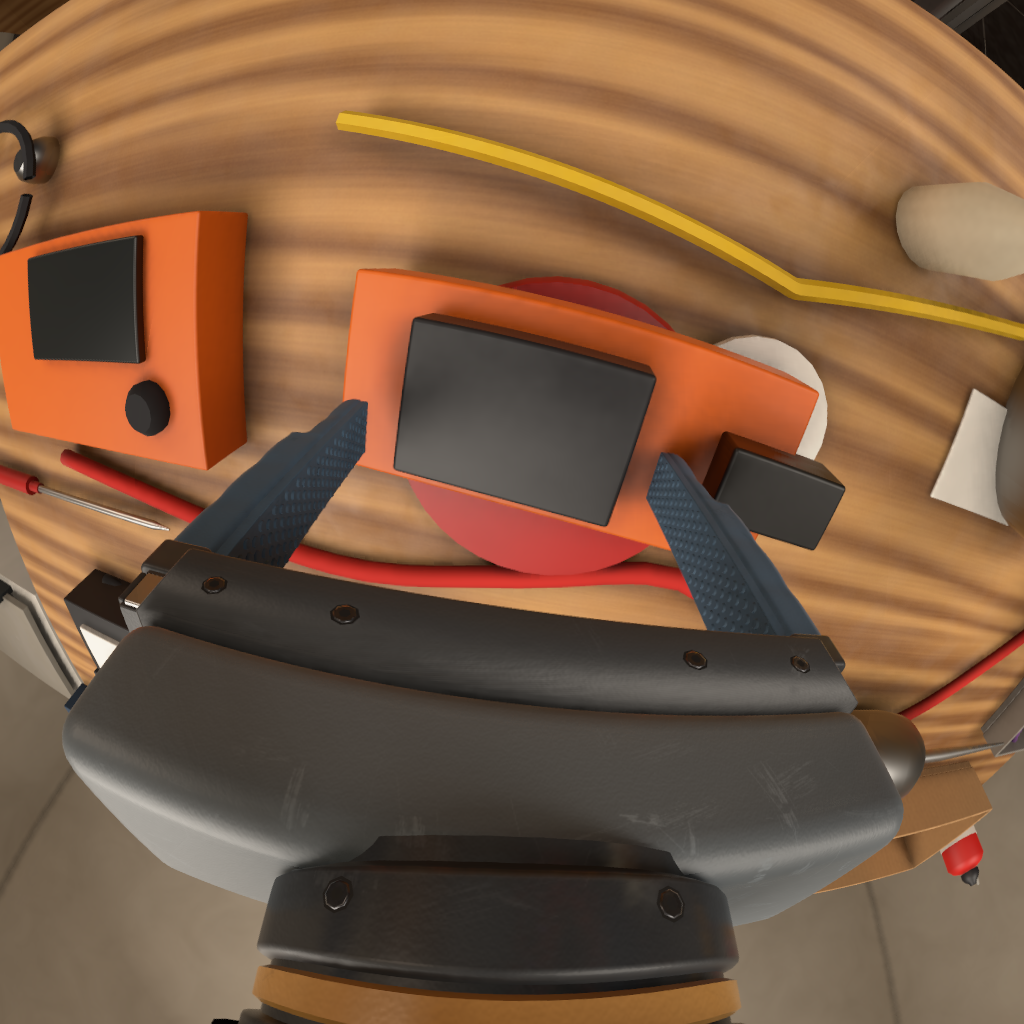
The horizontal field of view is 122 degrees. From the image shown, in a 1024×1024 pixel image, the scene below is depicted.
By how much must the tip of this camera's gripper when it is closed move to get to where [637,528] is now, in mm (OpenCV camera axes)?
(61, 35, 23)

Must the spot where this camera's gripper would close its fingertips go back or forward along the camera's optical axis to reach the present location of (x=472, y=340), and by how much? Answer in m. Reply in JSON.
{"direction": "back", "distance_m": 0.027}

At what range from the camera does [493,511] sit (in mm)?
296

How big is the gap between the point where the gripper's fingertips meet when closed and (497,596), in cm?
16.8

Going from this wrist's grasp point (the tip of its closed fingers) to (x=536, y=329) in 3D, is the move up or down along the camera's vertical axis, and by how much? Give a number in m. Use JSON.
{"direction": "up", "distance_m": 0.051}

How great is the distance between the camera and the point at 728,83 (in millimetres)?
169

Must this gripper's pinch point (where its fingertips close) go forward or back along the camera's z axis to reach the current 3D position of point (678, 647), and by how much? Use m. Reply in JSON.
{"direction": "back", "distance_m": 0.129}

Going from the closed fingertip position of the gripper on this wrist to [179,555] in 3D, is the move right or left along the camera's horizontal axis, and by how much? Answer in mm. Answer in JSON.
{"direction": "left", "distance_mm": 72}

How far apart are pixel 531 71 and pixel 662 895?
1.015 feet

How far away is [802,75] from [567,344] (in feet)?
0.761

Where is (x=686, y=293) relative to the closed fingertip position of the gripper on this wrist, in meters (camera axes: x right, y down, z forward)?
(0.096, -0.094, 0.029)

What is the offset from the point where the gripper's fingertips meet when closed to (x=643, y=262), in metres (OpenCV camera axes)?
(0.071, -0.108, 0.023)

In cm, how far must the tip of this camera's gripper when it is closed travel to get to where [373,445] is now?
7.6

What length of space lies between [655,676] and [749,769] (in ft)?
0.071

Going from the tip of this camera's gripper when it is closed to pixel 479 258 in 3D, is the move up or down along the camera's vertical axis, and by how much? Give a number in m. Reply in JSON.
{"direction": "up", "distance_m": 0.112}

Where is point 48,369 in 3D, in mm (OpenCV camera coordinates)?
(-355, -109, 234)

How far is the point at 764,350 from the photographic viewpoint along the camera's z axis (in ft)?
0.726

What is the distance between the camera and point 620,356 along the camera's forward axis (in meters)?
0.194

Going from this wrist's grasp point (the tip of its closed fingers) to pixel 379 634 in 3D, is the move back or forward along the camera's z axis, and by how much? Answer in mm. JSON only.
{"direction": "back", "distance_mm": 137}

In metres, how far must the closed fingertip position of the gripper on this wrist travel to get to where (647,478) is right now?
0.065
